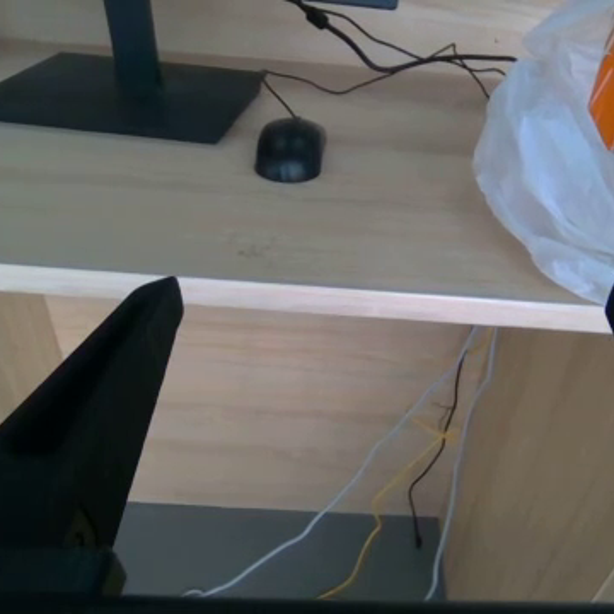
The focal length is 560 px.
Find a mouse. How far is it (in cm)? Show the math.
Pixel: (292, 137)
Opposite edges: (258, 147), (323, 153)
Size in pixels = √((323 - 258)² + (153 - 147)²) = 65 px
Actual size ≈ 4.9 cm
Depth = focal length × actual size / size in pixels = 560 × 4.9 / 65 = 42.2 cm
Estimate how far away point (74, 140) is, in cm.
44.2
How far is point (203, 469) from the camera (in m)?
1.165
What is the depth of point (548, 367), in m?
0.672
